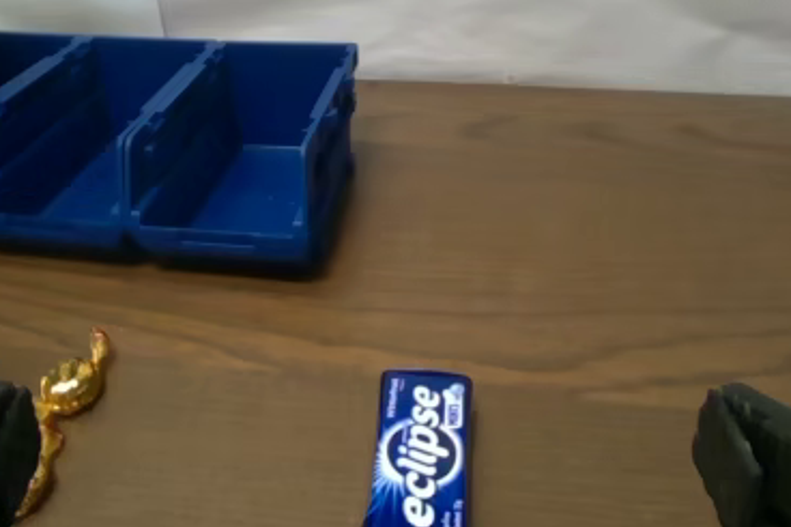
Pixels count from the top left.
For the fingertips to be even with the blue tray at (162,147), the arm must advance 27.9 cm.
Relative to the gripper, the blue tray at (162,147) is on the left.
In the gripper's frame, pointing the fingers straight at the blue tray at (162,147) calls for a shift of 12.6 cm to the left and 10.4 cm down.
